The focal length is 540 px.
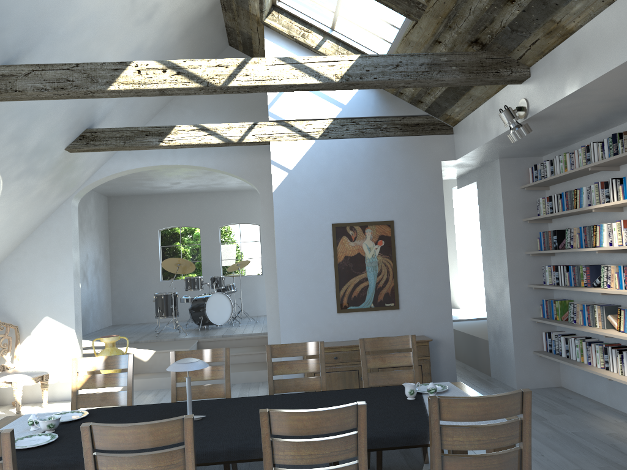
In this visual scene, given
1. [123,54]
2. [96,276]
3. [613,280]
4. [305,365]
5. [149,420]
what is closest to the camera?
[149,420]

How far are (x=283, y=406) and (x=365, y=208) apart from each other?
11.2ft

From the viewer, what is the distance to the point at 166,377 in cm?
763

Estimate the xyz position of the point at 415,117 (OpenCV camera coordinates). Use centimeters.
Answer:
(123, -142, 655)

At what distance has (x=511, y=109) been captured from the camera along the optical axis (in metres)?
4.69

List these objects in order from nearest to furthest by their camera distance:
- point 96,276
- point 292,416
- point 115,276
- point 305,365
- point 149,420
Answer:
point 292,416, point 149,420, point 305,365, point 96,276, point 115,276

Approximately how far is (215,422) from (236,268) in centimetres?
800

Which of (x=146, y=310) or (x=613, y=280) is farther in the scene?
(x=146, y=310)

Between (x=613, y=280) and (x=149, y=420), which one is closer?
(x=149, y=420)

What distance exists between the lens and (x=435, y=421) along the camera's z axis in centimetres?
239

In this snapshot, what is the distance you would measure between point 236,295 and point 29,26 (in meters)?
8.95

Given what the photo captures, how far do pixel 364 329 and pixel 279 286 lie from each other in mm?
1105

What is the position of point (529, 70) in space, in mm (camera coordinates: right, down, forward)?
(1827, -1391, 4595)

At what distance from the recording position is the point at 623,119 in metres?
4.90

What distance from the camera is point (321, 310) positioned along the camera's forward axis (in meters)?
6.31

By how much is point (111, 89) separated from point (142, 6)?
137 cm

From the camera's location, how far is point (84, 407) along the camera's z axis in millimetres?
4125

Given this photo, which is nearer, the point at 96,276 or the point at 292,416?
the point at 292,416

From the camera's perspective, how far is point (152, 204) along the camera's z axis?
12579mm

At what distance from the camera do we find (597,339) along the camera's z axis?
5665 mm

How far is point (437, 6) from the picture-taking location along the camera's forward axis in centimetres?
442

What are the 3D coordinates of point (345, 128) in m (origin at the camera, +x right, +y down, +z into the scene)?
(0.38, -1.27, 6.47)

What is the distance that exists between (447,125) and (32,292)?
5.84 m
